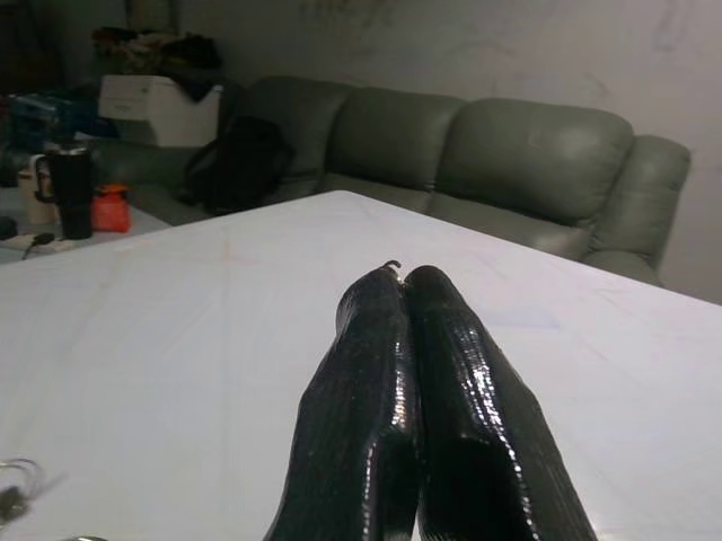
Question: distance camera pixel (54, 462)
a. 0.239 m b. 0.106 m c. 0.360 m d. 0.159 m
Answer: a

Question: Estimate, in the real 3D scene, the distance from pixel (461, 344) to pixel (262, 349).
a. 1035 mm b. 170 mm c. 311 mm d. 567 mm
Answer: c

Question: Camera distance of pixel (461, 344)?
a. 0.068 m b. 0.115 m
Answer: a

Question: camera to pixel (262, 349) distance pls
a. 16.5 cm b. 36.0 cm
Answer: b

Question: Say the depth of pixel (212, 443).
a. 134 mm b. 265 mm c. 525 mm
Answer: b

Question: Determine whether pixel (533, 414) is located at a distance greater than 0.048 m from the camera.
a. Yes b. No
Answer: a

